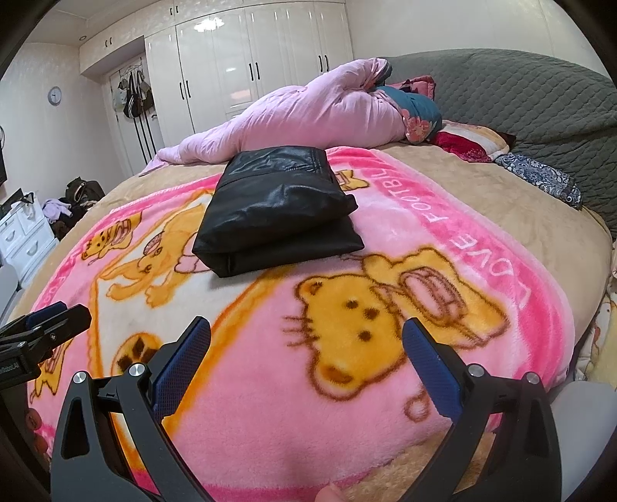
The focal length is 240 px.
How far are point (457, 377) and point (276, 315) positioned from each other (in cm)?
19.6

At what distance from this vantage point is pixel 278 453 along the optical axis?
125 millimetres

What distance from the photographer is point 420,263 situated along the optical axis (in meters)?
0.273

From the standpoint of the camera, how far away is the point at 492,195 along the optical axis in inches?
17.17

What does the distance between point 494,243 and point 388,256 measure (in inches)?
7.10

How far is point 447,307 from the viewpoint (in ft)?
0.675

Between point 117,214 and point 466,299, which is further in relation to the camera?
point 117,214

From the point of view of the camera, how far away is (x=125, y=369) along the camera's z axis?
187mm

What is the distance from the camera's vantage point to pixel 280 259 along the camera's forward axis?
0.310 metres

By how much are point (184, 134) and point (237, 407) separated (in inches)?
112.44

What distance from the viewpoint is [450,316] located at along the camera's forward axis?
195 millimetres

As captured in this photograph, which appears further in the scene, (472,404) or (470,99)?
(470,99)

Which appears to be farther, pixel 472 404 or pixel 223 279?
pixel 223 279

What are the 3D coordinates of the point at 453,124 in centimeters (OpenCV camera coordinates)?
(73.4, -64.7, 88.0)

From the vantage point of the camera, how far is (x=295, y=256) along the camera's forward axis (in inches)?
12.19

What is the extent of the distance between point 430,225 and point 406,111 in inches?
30.10

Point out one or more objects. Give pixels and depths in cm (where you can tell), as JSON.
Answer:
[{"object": "rolled pink quilt", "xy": [309, 120], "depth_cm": 74.5}, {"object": "grey padded headboard", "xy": [521, 97]}, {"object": "black leather-like garment", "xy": [276, 209], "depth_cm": 27.9}, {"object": "pink cartoon blanket", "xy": [386, 425], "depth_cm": 13.3}, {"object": "dresser", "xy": [23, 236]}]

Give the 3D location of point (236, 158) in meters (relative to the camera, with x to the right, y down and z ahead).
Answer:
(-0.147, -0.199, 0.450)
